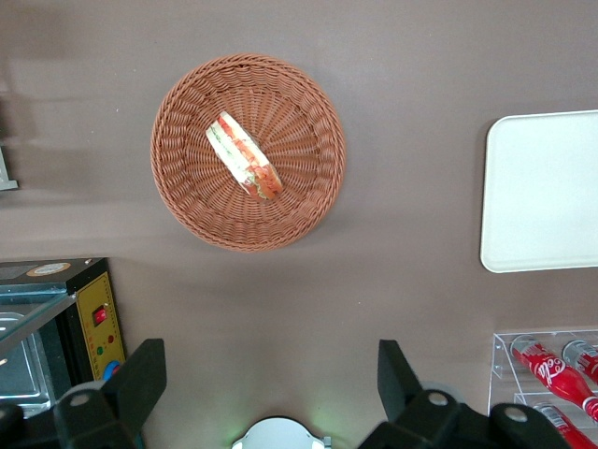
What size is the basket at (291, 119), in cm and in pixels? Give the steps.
Physical span ≈ 28.8 cm
Edge pixels: (177, 82), (317, 222)
Span in pixels = √((317 − 177)² + (222 − 82)²) = 198 px
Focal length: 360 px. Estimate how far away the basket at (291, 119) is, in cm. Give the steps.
Distance from the camera = focal length × physical span / span in pixels = 360 × 28.8 / 198 = 52.4 cm
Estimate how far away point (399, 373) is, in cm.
11.9
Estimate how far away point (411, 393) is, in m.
0.112
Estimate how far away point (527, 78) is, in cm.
56.5
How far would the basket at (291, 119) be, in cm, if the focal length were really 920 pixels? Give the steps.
Distance from the camera = focal length × physical span / span in pixels = 920 × 28.8 / 198 = 133.8 cm
